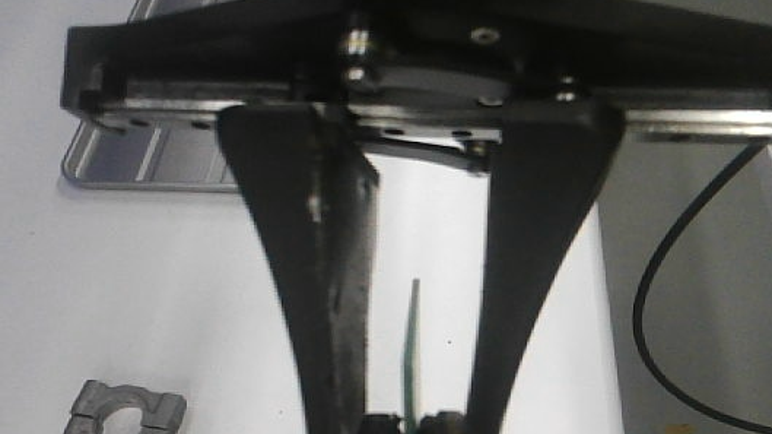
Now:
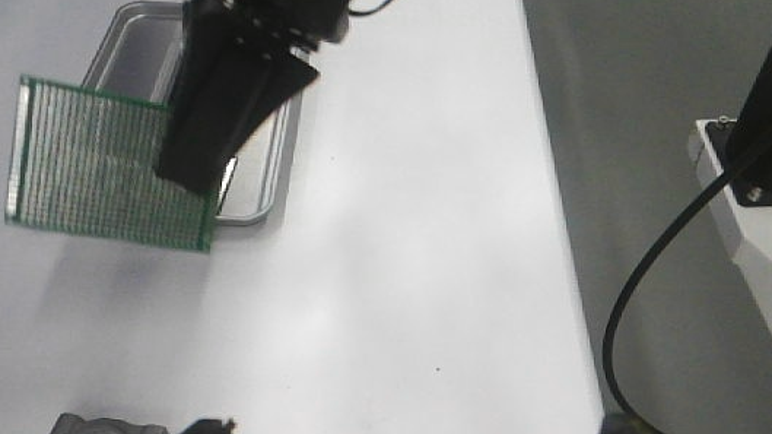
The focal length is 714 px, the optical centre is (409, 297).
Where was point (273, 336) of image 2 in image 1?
hidden
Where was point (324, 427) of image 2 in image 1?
hidden
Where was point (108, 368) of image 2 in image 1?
[133, 336]
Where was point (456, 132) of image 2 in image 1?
hidden
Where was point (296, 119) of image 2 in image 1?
hidden
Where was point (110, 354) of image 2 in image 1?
[134, 322]
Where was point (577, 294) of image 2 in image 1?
[599, 265]
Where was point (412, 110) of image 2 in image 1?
hidden
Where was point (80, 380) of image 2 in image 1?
[107, 347]
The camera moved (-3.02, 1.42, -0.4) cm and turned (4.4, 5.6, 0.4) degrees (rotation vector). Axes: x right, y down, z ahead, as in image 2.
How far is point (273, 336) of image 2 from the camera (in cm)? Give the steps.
Same point in image 1: hidden, so can't triangulate
Estimated depth ≈ 38.6 cm
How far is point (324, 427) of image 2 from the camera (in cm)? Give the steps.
Same point in image 1: hidden, so can't triangulate
Estimated depth ≈ 35.2 cm
